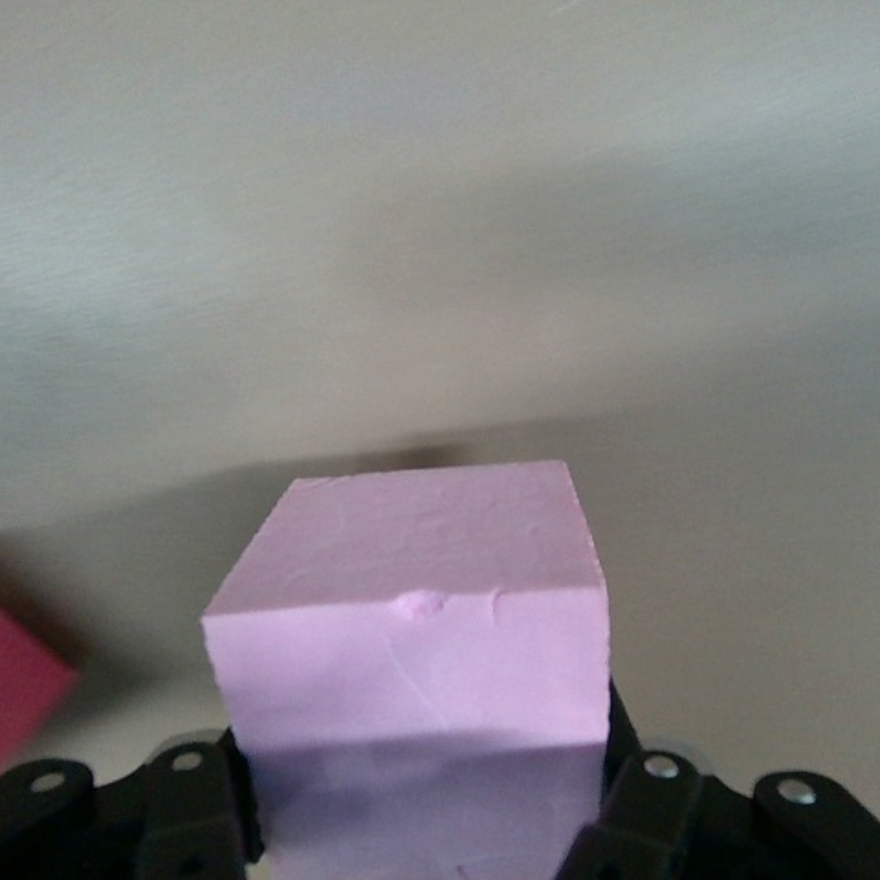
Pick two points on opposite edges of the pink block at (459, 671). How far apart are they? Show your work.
Physical size ~ 6.3 cm
Edges: (215, 671), (607, 671)
Size in the image = 607 - 215 = 392 px
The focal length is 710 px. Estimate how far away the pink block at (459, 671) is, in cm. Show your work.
Distance from the camera = focal length * physical size / size in the image = 710 * 6.3 / 392 = 11.4 cm
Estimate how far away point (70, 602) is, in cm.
20.7
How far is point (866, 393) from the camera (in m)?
0.213
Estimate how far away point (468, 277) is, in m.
0.193
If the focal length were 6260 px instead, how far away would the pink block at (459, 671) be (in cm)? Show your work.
Distance from the camera = focal length * physical size / size in the image = 6260 * 6.3 / 392 = 100.6 cm
